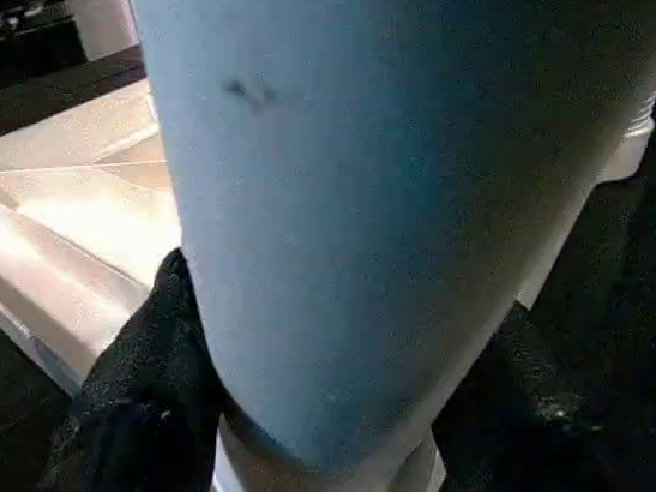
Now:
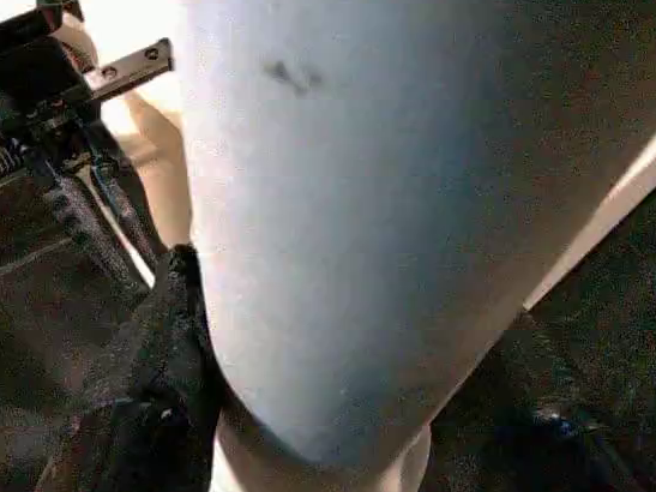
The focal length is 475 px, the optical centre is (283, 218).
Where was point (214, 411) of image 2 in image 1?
on the gripper
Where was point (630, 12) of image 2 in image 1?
on the gripper
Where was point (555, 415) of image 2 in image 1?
on the gripper
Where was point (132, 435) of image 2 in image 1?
on the gripper
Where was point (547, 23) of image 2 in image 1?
on the gripper
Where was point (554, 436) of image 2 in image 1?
on the gripper
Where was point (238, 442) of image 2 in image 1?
on the gripper
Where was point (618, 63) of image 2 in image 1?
on the gripper
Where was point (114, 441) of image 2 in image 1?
on the gripper
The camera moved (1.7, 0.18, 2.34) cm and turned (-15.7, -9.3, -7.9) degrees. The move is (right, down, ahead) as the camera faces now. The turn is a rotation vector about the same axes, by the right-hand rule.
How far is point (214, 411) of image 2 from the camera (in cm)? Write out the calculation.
Match in image 1: it moves with the camera, so can't triangulate
Depth ≈ 8.0 cm
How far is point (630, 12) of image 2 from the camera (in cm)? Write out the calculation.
Match in image 1: it moves with the camera, so can't triangulate
Depth ≈ 3.5 cm
